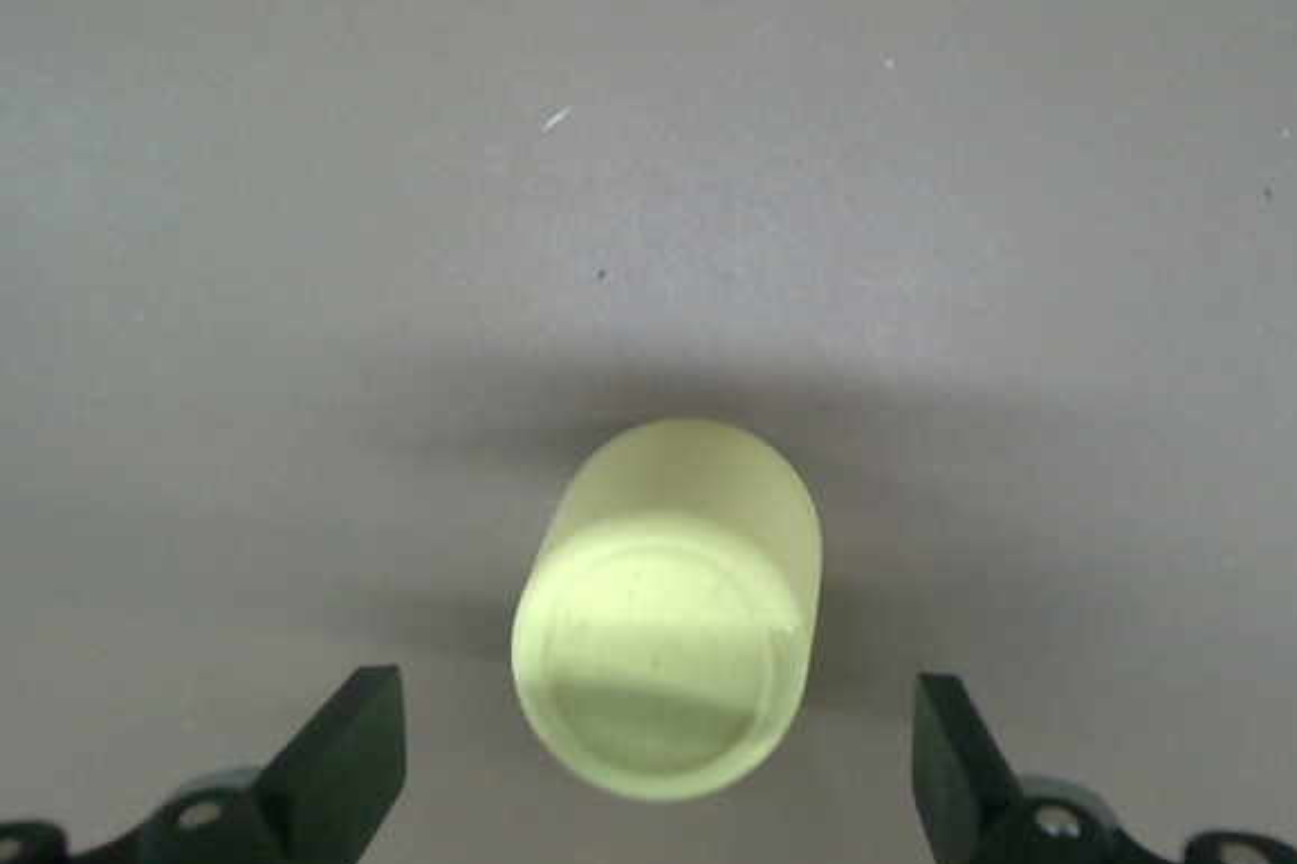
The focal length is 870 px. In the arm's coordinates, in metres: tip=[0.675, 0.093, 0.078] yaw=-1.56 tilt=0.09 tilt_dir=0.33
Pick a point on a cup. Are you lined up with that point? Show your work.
Cup: at (667, 607)
Spot straight below the gripper: (666, 694)
Error right in the picture ≈ 0.000 m
Error up in the picture ≈ 0.018 m
Picture right, in the arm's axes = (cos(yaw), sin(yaw)) = (cos(-1.56), sin(-1.56)) = (0.011, -1.000)
Picture up, in the arm's axes = (-sin(yaw), cos(yaw)) = (1.000, 0.011)
Move = error right × picture right + error up × picture up = 0.000 × (0.011, -1.000) + 0.018 × (1.000, 0.011) = (0.018, 0.000) m
Goal = tip + move = (0.675, 0.093) + (0.018, 0.000) = (0.693, 0.093) m
Distance to move = √(0.018² + 0.000²) = 0.018 m
Lined up (within 0.02 m)? 0.018 < 0.02, so yes
